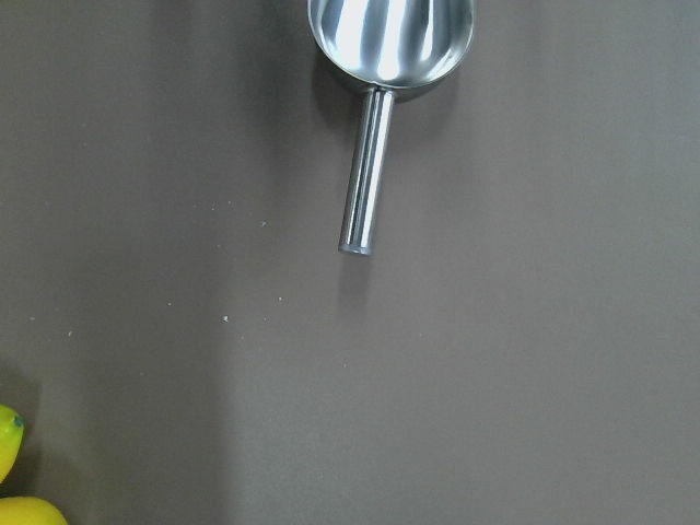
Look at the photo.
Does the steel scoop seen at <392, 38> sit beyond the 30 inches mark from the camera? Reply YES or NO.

NO

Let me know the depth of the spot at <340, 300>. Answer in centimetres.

33.2 centimetres

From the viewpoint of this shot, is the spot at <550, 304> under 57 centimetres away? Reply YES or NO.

YES

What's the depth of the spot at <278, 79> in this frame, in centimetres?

32.5 centimetres

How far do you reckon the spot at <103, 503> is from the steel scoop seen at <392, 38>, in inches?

13.6 inches

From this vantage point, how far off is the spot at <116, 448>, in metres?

0.324 metres

